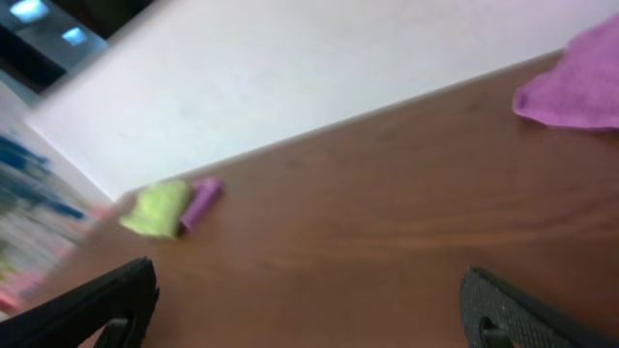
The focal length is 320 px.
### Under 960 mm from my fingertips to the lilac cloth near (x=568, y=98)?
yes

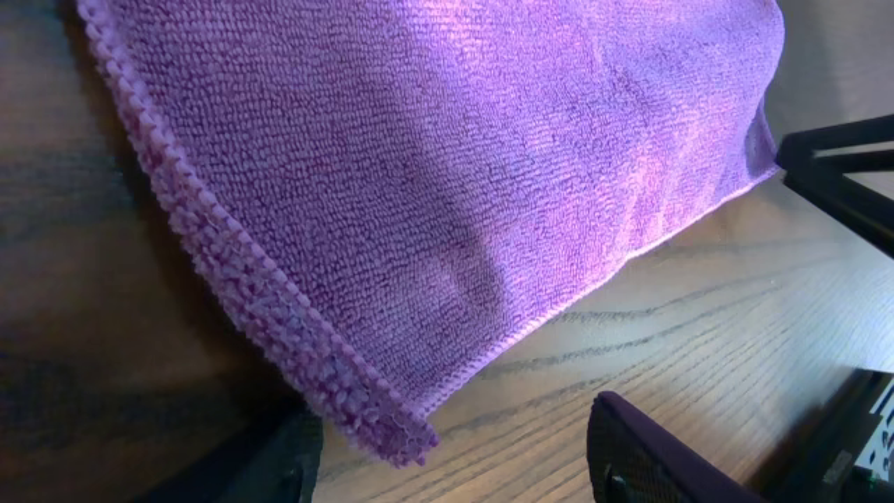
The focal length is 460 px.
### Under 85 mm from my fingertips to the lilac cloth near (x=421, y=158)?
yes

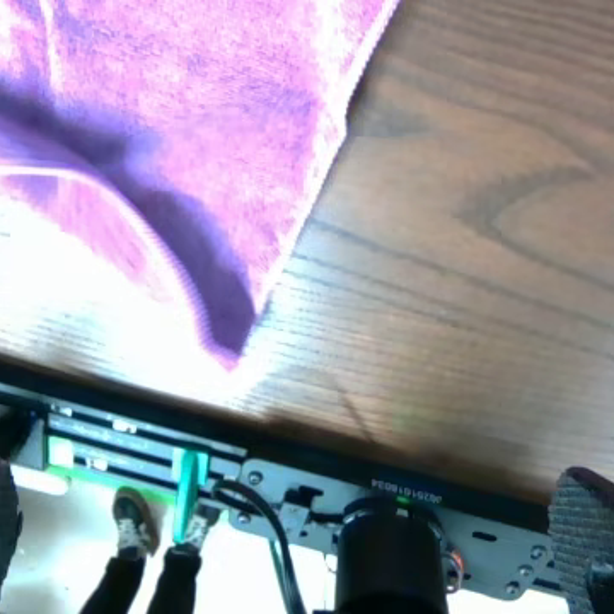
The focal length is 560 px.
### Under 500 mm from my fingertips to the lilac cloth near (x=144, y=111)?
yes

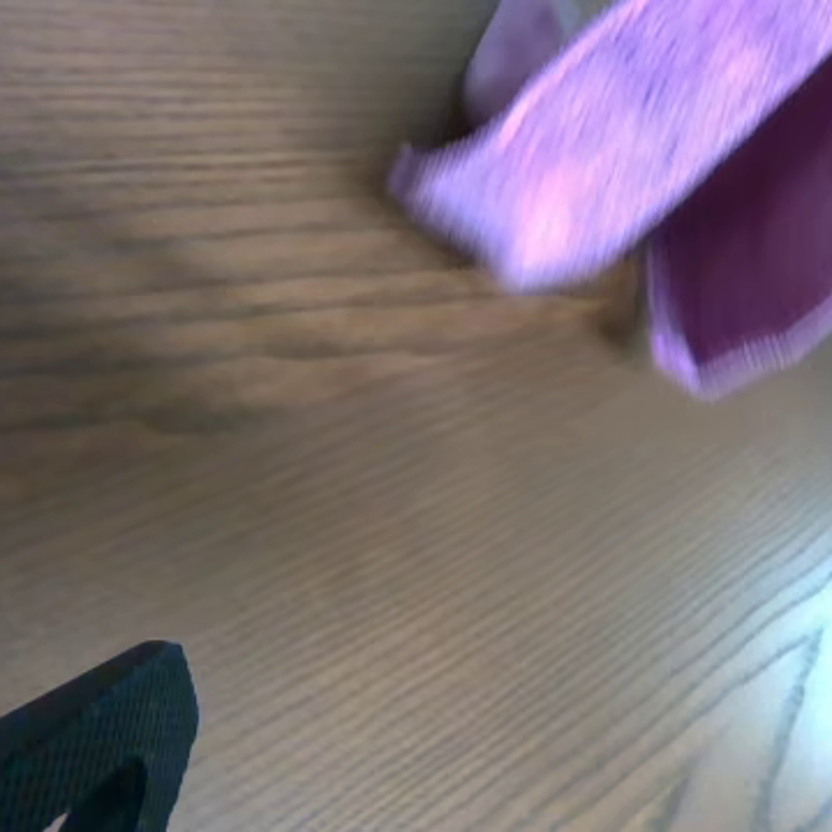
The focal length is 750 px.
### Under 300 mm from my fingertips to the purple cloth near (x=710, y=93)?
yes

